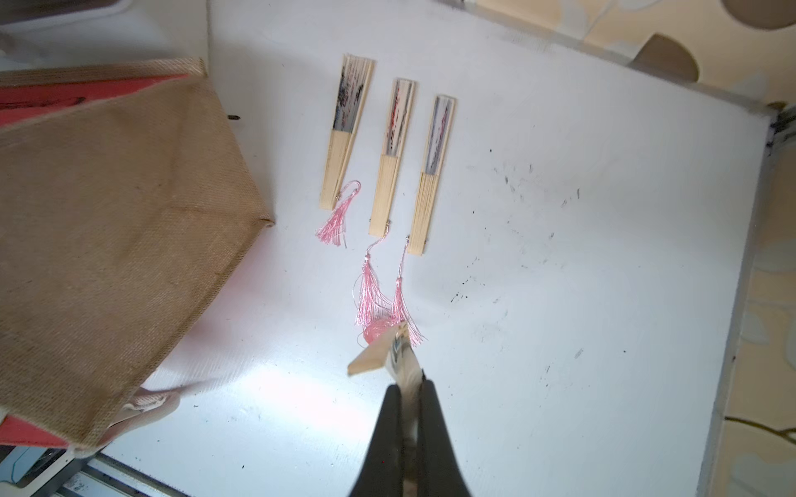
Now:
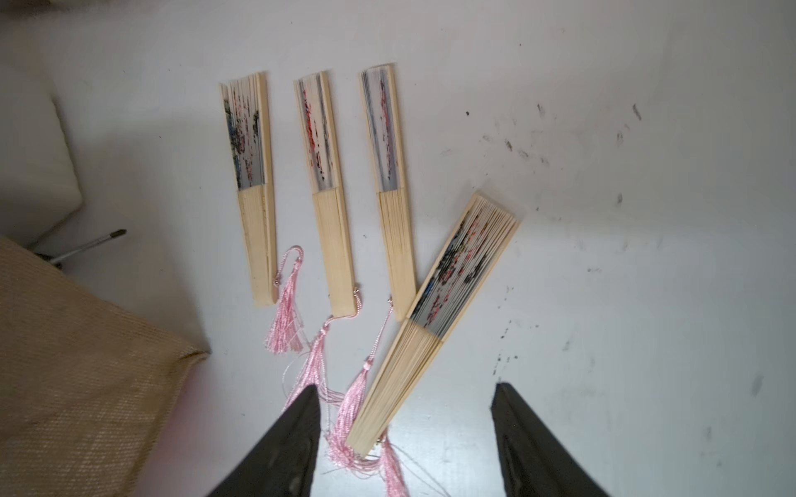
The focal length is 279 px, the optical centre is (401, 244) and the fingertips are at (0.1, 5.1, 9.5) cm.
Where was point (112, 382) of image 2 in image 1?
[230, 211]
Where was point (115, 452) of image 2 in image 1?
[222, 251]
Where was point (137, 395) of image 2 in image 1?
[236, 226]
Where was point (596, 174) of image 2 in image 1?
[546, 216]
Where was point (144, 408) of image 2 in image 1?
[237, 236]
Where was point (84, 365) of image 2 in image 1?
[225, 192]
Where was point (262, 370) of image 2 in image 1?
[308, 248]
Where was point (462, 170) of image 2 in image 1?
[475, 181]
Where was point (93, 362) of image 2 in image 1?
[228, 194]
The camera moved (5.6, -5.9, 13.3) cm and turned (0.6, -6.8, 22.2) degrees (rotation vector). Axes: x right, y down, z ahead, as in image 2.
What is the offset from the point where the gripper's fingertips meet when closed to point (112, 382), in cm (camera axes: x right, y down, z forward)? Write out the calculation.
In image 1: (230, 211)
Lens distortion: small
Without the rotation = (230, 211) rotated by (-0.6, 6.8, -22.2) degrees = (273, 273)
Parallax in x = 273 − 112 = 161 px
Pixels from centre = 273 − 401 = -128 px
Depth = (focal length × move right − pixels from centre × move ahead) ÷ parallax = (279 × 5.6 − (-128) × 13.3) ÷ 161 = (1562.4 − (-1702.4)) ÷ 161 = 3264.8 ÷ 161 = 20.3 cm
Right of the camera ≈ -21.1 cm
Down from the camera ≈ 9.4 cm
Offset = (right, down, depth) − fingertips = (-21.1, 9.4, 20.3) − (0.1, 5.1, 9.5) = (-21.2, 4.3, 10.8) cm
Between the fingers? no
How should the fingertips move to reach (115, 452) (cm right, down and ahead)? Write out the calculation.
In image 1: (222, 251)
Lens distortion: small
Without the rotation = (222, 251) rotated by (-0.6, 6.8, -22.2) degrees = (280, 310)
Parallax in x = 280 − 115 = 165 px
Pixels from centre = 280 − 401 = -121 px
Depth = (focal length × move right − pixels from centre × move ahead) ÷ parallax = (279 × 5.6 − (-121) × 13.3) ÷ 165 = (1562.4 − (-1609.3)) ÷ 165 = 3171.7 ÷ 165 = 19.2 cm
Right of the camera ≈ -19.7 cm
Down from the camera ≈ 13.3 cm
Offset = (right, down, depth) − fingertips = (-19.7, 13.3, 19.2) − (0.1, 5.1, 9.5) = (-19.8, 8.2, 9.7) cm
Between the fingers? no
